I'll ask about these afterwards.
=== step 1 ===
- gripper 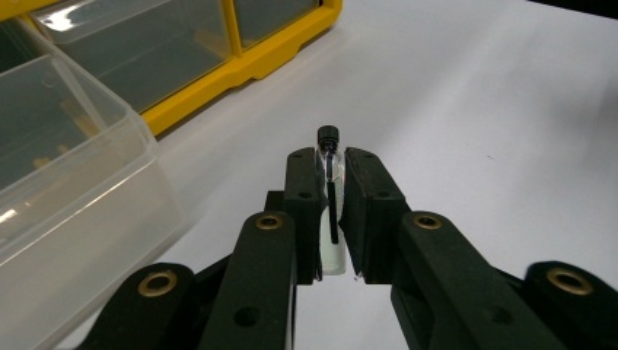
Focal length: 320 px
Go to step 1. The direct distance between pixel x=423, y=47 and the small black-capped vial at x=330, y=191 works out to 290 mm.
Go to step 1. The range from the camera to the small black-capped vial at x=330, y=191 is 93 mm.
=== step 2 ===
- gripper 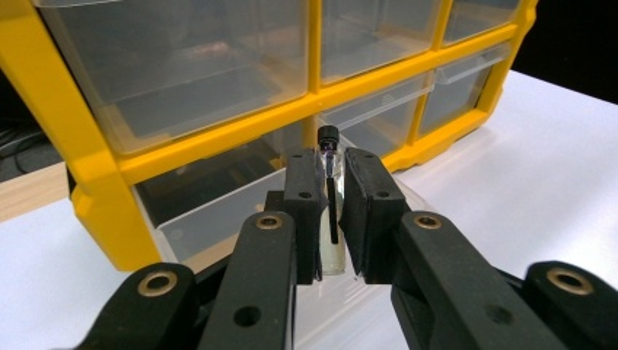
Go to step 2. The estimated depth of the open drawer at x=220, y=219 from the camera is 172 mm.
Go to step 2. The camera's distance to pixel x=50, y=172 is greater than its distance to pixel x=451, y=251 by 292 mm.
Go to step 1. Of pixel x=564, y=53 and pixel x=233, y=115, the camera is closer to pixel x=233, y=115.
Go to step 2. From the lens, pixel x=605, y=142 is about 365 mm away.
